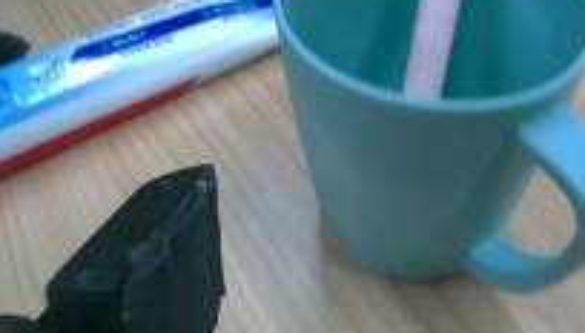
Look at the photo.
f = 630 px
1. Can you tell how far the spot at pixel <316, 64> is from the camera? Roughly is fine.
151 millimetres.
2. What's the camera depth reading for the spot at pixel <523, 228>? Roughly is fine.
230 millimetres.
3. How far from the camera would you say the spot at pixel <331, 96> is? Roughly is fine.
154 millimetres.
4. Work out how far the spot at pixel <477, 4> is from the camera's viewpoint. Roughly is fine.
203 millimetres.
5. depth from camera for the spot at pixel <173, 122>
Roughly is fine.
280 millimetres.
6. Based on this photo, what's the distance between the spot at pixel <173, 122> and the spot at pixel <342, 205>? Roughly is fine.
107 millimetres.
7. Give me the depth of the spot at pixel <205, 205>. Roughly is fine.
91 millimetres.
